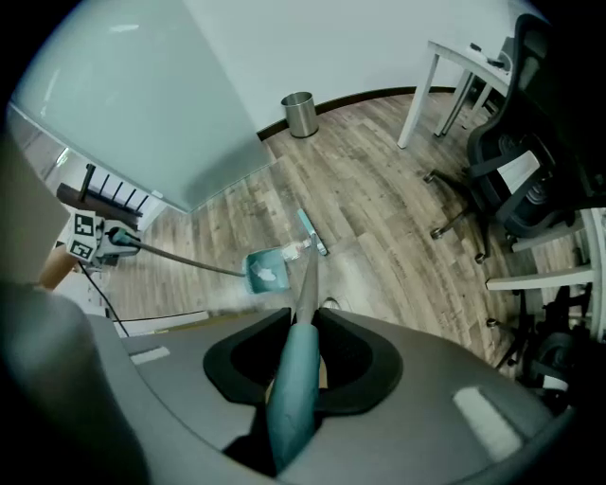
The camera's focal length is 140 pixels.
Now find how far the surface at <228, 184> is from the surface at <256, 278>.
0.783m.
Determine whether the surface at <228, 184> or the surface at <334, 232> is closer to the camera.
The surface at <334, 232>.
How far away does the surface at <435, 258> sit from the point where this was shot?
0.637m.
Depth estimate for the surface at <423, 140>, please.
0.820m.
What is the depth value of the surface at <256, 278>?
0.788m.
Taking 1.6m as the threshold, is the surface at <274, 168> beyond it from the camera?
No.
